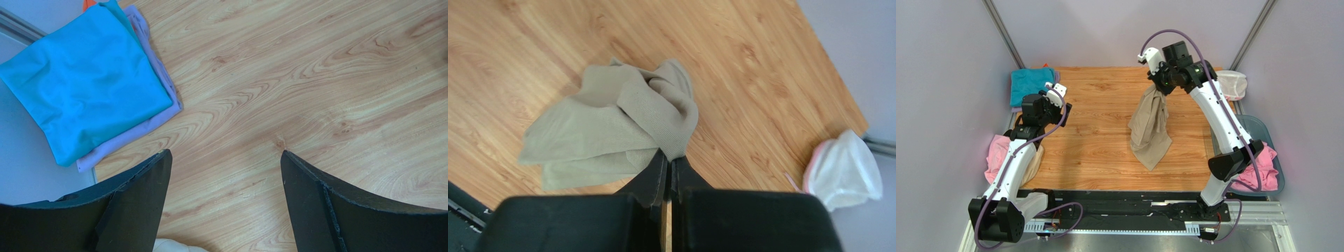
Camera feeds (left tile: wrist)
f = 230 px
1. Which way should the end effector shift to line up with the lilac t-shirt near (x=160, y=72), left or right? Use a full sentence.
The lilac t-shirt near (x=160, y=72) lies to the gripper's left.
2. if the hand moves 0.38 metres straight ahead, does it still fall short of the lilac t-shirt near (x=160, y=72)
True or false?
false
